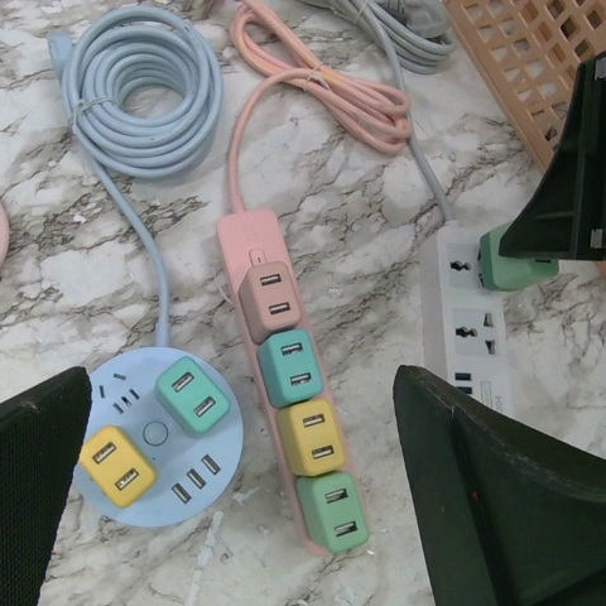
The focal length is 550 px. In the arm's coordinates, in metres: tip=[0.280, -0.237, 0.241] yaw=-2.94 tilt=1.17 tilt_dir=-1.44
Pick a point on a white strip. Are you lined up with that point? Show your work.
White strip: at (465, 322)
Where the gripper would land if lowered straight down: (202, 424)
Error right in the picture: about 0.185 m
Error up in the picture: about 0.076 m
Picture right, in the arm's axes = (cos(yaw), sin(yaw)) = (cos(-2.94), sin(-2.94)) = (-0.980, -0.200)
Picture up, in the arm's axes = (-sin(yaw), cos(yaw)) = (0.200, -0.980)
Move = error right * picture right + error up * picture up = 0.185 * (-0.980, -0.200) + 0.076 * (0.200, -0.980) = (-0.166, -0.111) m
Target = tip + move = (0.280, -0.237) + (-0.166, -0.111) = (0.114, -0.348) m
Length of the move = sqrt((-0.166)^2 + (-0.111)^2) = 0.200 m
Lined up (within 0.02 m)? 0.200 >= 0.02, so no
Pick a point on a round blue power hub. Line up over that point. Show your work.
Round blue power hub: at (152, 436)
Where the gripper would land if lowered straight down: (202, 424)
Error right in the picture: about -0.027 m
Error up in the picture: about -0.005 m
Picture right, in the arm's axes = (cos(yaw), sin(yaw)) = (cos(-2.94), sin(-2.94)) = (-0.980, -0.200)
Picture up, in the arm's axes = (-sin(yaw), cos(yaw)) = (0.200, -0.980)
Move = error right * picture right + error up * picture up = -0.027 * (-0.980, -0.200) + (-0.005) * (0.200, -0.980) = (0.025, 0.010) m
Target = tip + move = (0.280, -0.237) + (0.025, 0.010) = (0.305, -0.227) m
Length of the move = sqrt(0.025^2 + 0.010^2) = 0.027 m
Lined up to begin with (within 0.02 m)? 0.027 >= 0.02, so no
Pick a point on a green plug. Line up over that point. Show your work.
Green plug: at (514, 261)
Where the gripper would land if lowered straight down: (202, 424)
Error right in the picture: about 0.196 m
Error up in the picture: about 0.104 m
Picture right, in the arm's axes = (cos(yaw), sin(yaw)) = (cos(-2.94), sin(-2.94)) = (-0.980, -0.200)
Picture up, in the arm's axes = (-sin(yaw), cos(yaw)) = (0.200, -0.980)
Move = error right * picture right + error up * picture up = 0.196 * (-0.980, -0.200) + 0.104 * (0.200, -0.980) = (-0.171, -0.141) m
Target = tip + move = (0.280, -0.237) + (-0.171, -0.141) = (0.109, -0.378) m
Length of the move = sqrt((-0.171)^2 + (-0.141)^2) = 0.222 m
Lined up to begin with (within 0.02 m)? 0.222 >= 0.02, so no
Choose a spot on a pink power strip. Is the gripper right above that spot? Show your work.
Pink power strip: at (249, 232)
Where the gripper would land if lowered straight down: (202, 424)
Error right in the picture: about 0.031 m
Error up in the picture: about 0.133 m
Picture right, in the arm's axes = (cos(yaw), sin(yaw)) = (cos(-2.94), sin(-2.94)) = (-0.980, -0.200)
Picture up, in the arm's axes = (-sin(yaw), cos(yaw)) = (0.200, -0.980)
Move = error right * picture right + error up * picture up = 0.031 * (-0.980, -0.200) + 0.133 * (0.200, -0.980) = (-0.004, -0.137) m
Target = tip + move = (0.280, -0.237) + (-0.004, -0.137) = (0.276, -0.374) m
Length of the move = sqrt((-0.004)^2 + (-0.137)^2) = 0.137 m
Lined up (within 0.02 m)? 0.137 >= 0.02, so no
